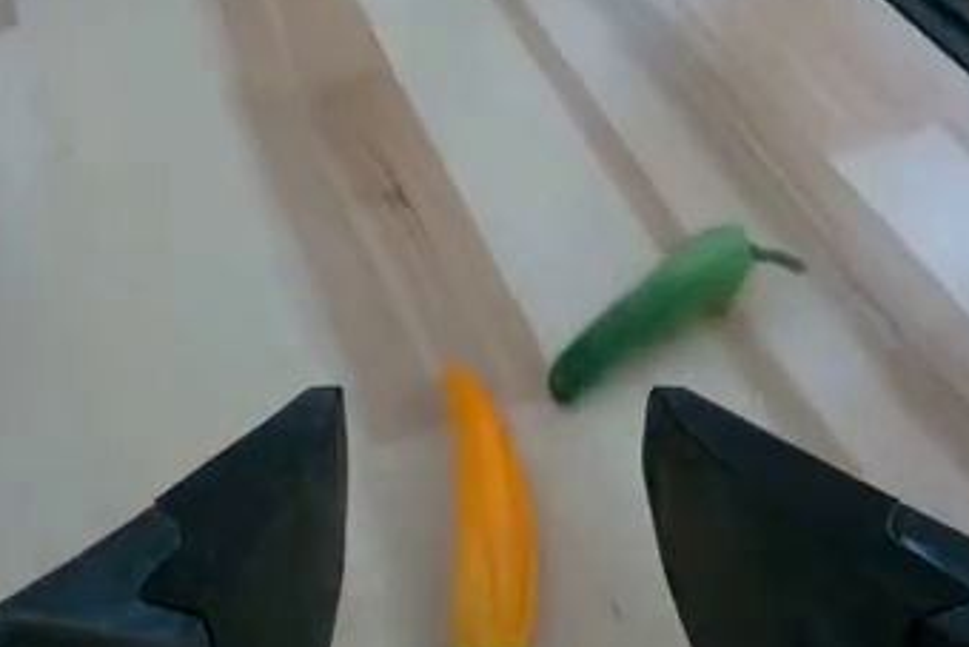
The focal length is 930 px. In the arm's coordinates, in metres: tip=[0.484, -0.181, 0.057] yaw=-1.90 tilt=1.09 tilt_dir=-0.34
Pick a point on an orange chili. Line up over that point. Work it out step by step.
Orange chili: at (483, 528)
Spot straight below the gripper: (471, 611)
Error right in the image ≈ 0.001 m
Error up in the image ≈ 0.014 m
Image right, in the arm's axes = (cos(yaw), sin(yaw)) = (cos(-1.90), sin(-1.90)) = (-0.323, -0.946)
Image up, in the arm's axes = (-sin(yaw), cos(yaw)) = (0.946, -0.323)
Move = error right * image right + error up * image up = 0.001 * (-0.323, -0.946) + 0.014 * (0.946, -0.323) = (0.013, -0.005) m
Goal = tip + move = (0.484, -0.181) + (0.013, -0.005) = (0.497, -0.186) m
Length of the move = sqrt(0.013^2 + (-0.005)^2) = 0.014 m
Lined up before moving (within 0.02 m)? 0.014 < 0.02, so yes
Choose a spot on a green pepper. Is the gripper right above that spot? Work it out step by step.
Green pepper: at (654, 309)
Spot straight below the gripper: (471, 611)
Error right in the image ≈ 0.038 m
Error up in the image ≈ 0.061 m
Image right, in the arm's axes = (cos(yaw), sin(yaw)) = (cos(-1.90), sin(-1.90)) = (-0.323, -0.946)
Image up, in the arm's axes = (-sin(yaw), cos(yaw)) = (0.946, -0.323)
Move = error right * image right + error up * image up = 0.038 * (-0.323, -0.946) + 0.061 * (0.946, -0.323) = (0.045, -0.056) m
Goal = tip + move = (0.484, -0.181) + (0.045, -0.056) = (0.529, -0.237) m
Length of the move = sqrt(0.045^2 + (-0.056)^2) = 0.072 m
Lined up (within 0.02 m)? 0.072 >= 0.02, so no
